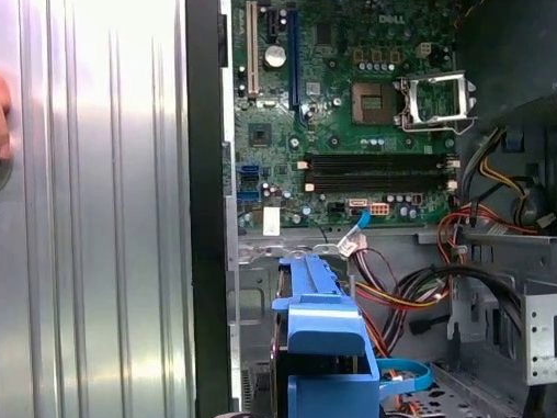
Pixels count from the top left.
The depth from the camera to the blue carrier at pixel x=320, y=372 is 105 millimeters.
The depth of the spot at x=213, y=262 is 249 millimeters.
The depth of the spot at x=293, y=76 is 413 millimeters.
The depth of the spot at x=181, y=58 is 428 millimeters.
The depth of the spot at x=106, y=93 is 417 millimeters.
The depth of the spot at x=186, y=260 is 421 millimeters.
